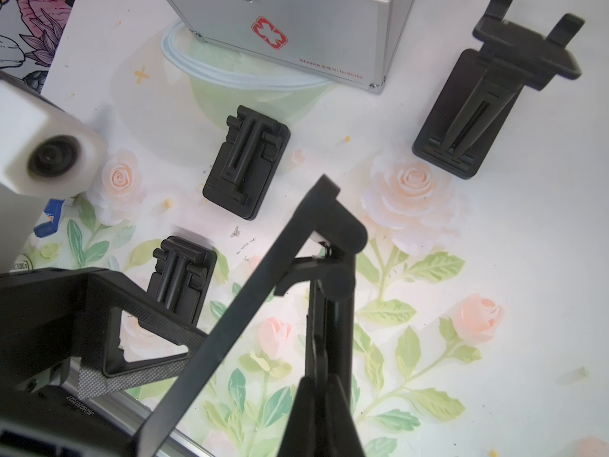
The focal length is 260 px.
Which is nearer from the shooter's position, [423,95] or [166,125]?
[423,95]

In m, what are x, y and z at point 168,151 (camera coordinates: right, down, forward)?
(-0.176, -0.093, 0.349)

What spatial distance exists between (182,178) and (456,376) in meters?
0.387

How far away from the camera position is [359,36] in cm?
22.6

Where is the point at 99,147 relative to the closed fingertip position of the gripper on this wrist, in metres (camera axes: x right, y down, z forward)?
(-0.100, -0.089, 0.031)

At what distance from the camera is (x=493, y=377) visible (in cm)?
24.8

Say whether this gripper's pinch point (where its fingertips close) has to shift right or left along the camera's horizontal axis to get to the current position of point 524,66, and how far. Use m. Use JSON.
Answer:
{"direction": "right", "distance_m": 0.137}

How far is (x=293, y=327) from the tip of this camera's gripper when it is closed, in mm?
214

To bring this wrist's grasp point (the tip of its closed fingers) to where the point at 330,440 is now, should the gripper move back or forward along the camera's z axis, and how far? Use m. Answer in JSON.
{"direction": "back", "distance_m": 0.032}

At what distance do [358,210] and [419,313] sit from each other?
12.4 cm

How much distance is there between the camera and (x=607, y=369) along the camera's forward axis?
227 millimetres

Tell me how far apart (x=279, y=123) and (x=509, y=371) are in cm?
34.7

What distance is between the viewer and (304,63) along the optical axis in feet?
0.983

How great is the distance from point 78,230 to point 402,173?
17.13 inches

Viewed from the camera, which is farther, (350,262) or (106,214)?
(106,214)

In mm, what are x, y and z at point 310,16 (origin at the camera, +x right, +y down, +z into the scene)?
(6, -172, 230)

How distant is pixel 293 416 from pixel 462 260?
25.9 centimetres

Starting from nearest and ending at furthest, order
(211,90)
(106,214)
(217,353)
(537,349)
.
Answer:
1. (217,353)
2. (537,349)
3. (211,90)
4. (106,214)

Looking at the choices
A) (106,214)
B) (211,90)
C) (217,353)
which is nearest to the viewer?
(217,353)

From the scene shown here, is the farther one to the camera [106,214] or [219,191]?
[106,214]

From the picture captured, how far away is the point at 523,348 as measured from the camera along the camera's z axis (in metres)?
0.244

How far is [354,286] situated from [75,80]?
0.498m

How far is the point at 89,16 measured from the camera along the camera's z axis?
38.9 cm

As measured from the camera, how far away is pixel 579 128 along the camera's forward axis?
24.5 cm

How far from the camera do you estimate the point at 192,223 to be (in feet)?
1.101

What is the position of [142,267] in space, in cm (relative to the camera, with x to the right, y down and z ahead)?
(-21.2, 4.8, 34.7)

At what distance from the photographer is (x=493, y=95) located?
18.7 cm
